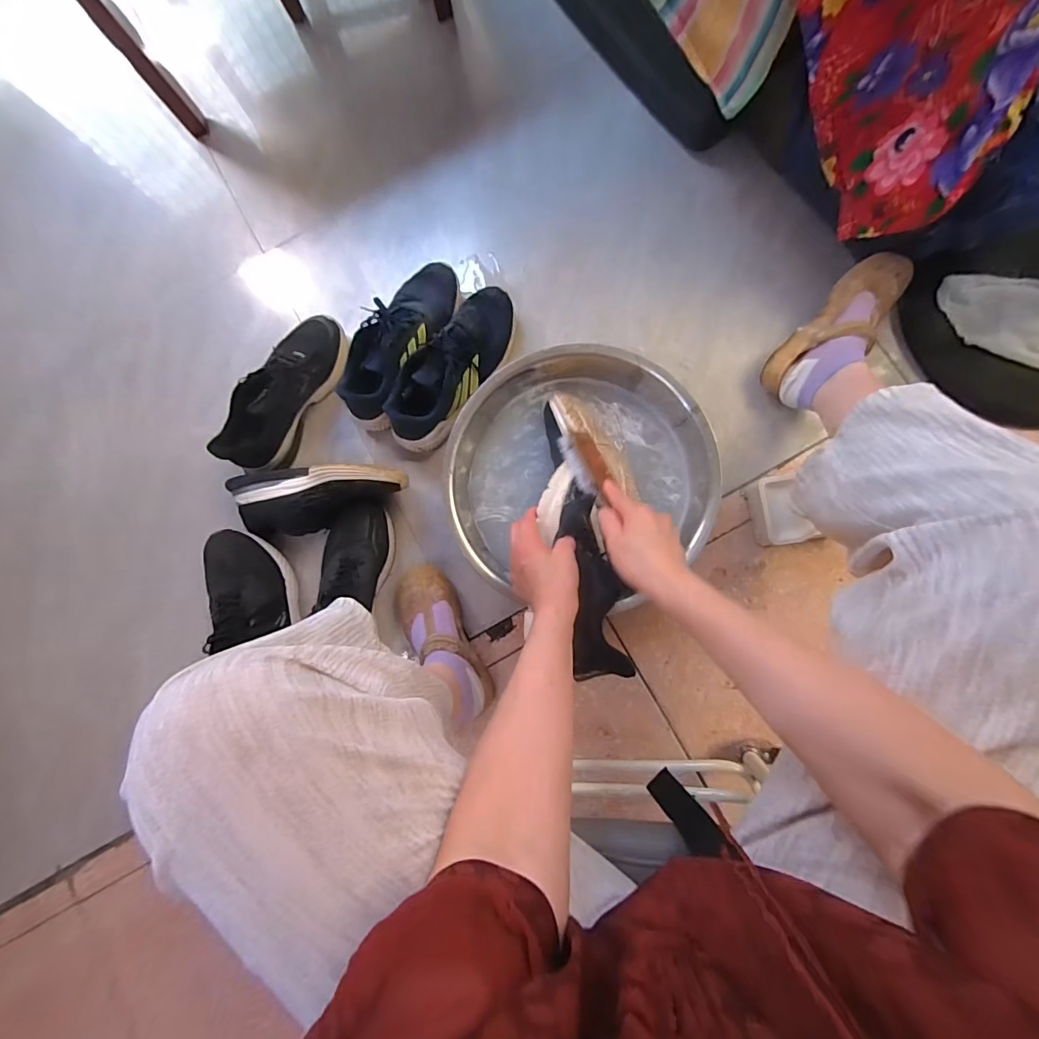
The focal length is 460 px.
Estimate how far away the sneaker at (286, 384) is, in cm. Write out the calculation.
Opposite edges: (324, 315), (240, 466)
Real size across the line of sight: about 29.0 cm
Size in the image = sqrt((324 - 240)^2 + (466 - 315)^2) = 173 px
Depth = focal length * real size / size in the image = 460 * 29.0 / 173 = 77.1 cm
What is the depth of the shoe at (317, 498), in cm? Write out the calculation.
Opposite edges: (232, 497), (407, 482)
Real size across the line of sight: about 27.6 cm
Size in the image = sqrt((407 - 232)^2 + (497 - 482)^2) = 176 px
Depth = focal length * real size / size in the image = 460 * 27.6 / 176 = 72.1 cm
